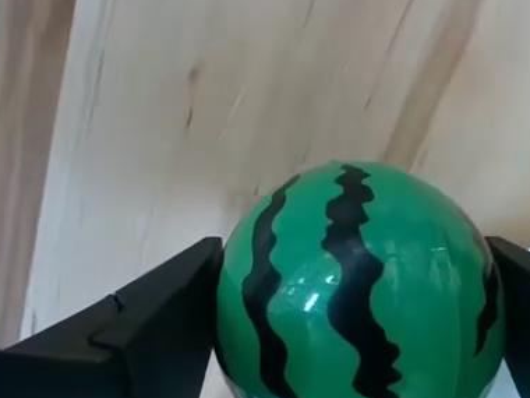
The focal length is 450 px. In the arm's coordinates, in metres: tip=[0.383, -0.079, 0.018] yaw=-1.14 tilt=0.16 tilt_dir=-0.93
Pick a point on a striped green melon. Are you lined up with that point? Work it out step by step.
Striped green melon: at (352, 293)
Spot straight below the gripper: (361, 261)
Offset right in the picture: about -0.009 m
Offset up in the picture: about 0.013 m (as if seen from straight overhead; perspective puts the point's pixel below the landing spot)
Picture right, in the arm's axes = (cos(yaw), sin(yaw)) = (cos(-1.14), sin(-1.14)) = (0.418, -0.909)
Picture up, in the arm's axes = (-sin(yaw), cos(yaw)) = (0.909, 0.418)
Move = offset right * picture right + offset up * picture up = -0.009 * (0.418, -0.909) + 0.013 * (0.909, 0.418) = (0.008, 0.014) m
Goal = tip + move = (0.383, -0.079) + (0.008, 0.014) = (0.391, -0.065) m
Distance to move = sqrt(0.008^2 + 0.014^2) = 0.016 m
Lined up (within 0.02 m)? 0.016 < 0.02, so yes
